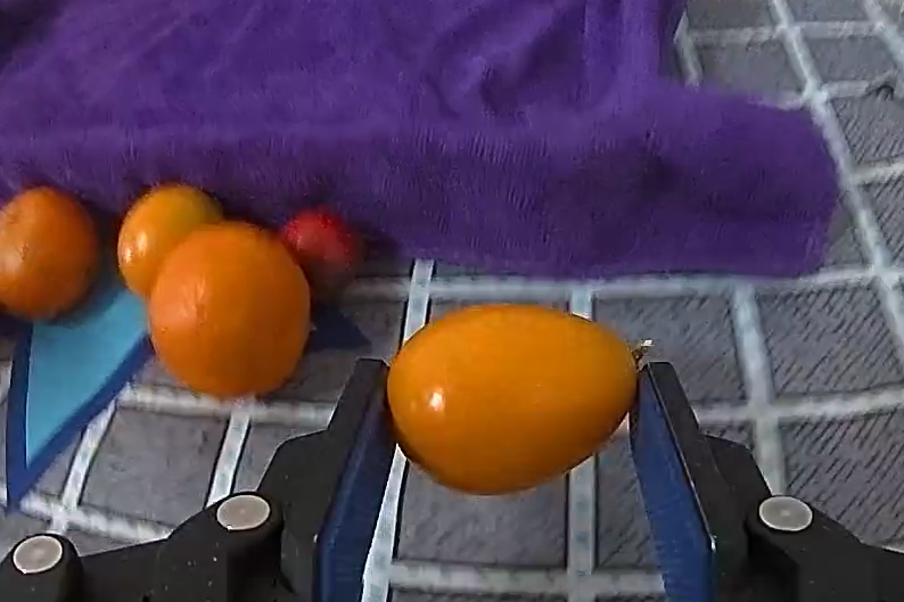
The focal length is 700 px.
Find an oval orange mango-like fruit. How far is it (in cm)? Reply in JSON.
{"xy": [509, 413], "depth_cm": 10.1}
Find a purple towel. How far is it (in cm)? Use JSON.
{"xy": [330, 66], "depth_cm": 25.3}
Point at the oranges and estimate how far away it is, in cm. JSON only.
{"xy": [230, 305], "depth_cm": 14.7}
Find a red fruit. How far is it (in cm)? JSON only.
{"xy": [325, 242], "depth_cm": 17.7}
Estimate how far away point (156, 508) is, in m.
0.142
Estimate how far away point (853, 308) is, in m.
0.169
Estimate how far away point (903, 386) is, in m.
0.150
